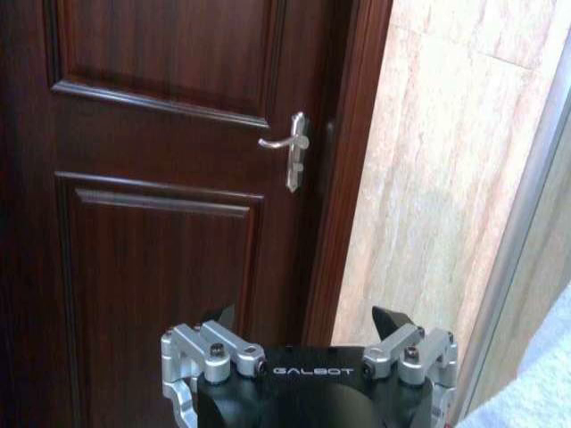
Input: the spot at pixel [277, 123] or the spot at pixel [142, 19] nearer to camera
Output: the spot at pixel [142, 19]
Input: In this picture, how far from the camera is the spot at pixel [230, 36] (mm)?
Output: 647mm
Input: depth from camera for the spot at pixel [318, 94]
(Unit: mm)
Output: 724mm
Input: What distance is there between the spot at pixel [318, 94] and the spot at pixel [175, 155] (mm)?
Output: 361mm
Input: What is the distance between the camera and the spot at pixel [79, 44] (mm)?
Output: 584mm
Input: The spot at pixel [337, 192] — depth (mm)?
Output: 674mm
